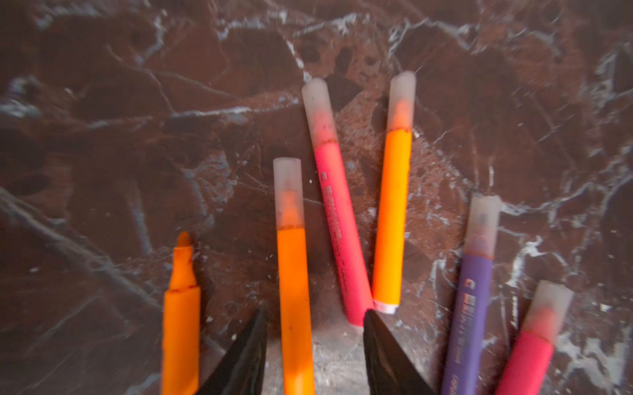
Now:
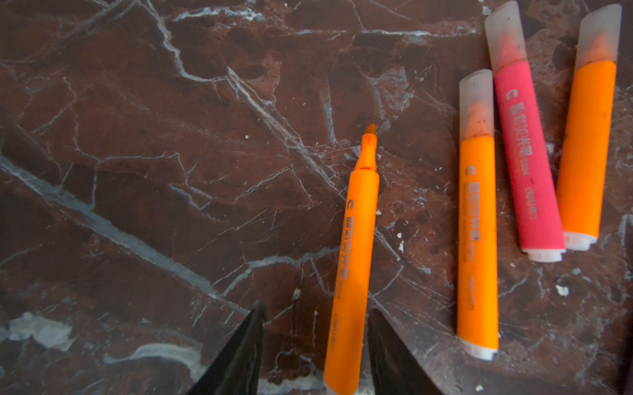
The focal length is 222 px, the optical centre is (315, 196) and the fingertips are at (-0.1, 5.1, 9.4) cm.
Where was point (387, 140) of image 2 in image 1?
[212, 238]
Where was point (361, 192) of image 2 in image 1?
[173, 319]
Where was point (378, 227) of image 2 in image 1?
[211, 334]
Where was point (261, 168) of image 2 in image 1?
[59, 304]
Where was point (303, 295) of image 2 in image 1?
out of view
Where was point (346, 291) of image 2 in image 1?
out of view
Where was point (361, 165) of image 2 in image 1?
[172, 287]
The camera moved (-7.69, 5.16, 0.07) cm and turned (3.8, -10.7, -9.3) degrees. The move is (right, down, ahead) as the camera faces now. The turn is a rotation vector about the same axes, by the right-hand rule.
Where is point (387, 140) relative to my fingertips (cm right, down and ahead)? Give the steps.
Same point in image 1: (212, 238)
Lens distortion: small
With the camera's turn undone = (212, 238) rotated by (-3.8, 10.7, 9.3) degrees = (252, 237)
Shift in x = 252 - 387 = -135 px
Pixels from centre = 252 - 315 = -63 px
Depth = (focal length * move right - pixels from centre * move ahead) / shift = (222 * (-7.69) - (-63) * 0.07) / (-135) = (-1707.18 - (-4.41)) / (-135) = -1702.77 / (-135) = 12.6 cm
Right of the camera ~ 4.1 cm
Down from the camera ~ -3.0 cm
From the fingertips = (right, down, depth) - fingertips = (4.1, -3.0, 12.6) - (-0.1, 5.1, 9.4) = (4.2, -8.1, 3.2) cm
Between the fingers? no
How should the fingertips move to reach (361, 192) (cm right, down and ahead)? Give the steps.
Same point in image 1: (173, 319)
Lens distortion: small
With the camera's turn undone = (173, 319) rotated by (-3.8, 10.7, 9.3) degrees = (205, 305)
Shift in x = 205 - 361 = -156 px
Pixels from centre = 205 - 315 = -110 px
Depth = (focal length * move right - pixels from centre * move ahead) / shift = (222 * (-7.69) - (-110) * 0.07) / (-156) = (-1707.18 - (-7.7)) / (-156) = -1699.48 / (-156) = 10.9 cm
Right of the camera = (x - centre x) * depth / focal length = (361 - 315) * 10.9 / 222 = 2.3 cm
Down from the camera = (y - centre y) * depth / focal length = (192 - 196) * 10.9 / 222 = -0.2 cm
From the fingertips = (right, down, depth) - fingertips = (2.3, -0.2, 10.9) - (-0.1, 5.1, 9.4) = (2.4, -5.3, 1.5) cm
Between the fingers? no
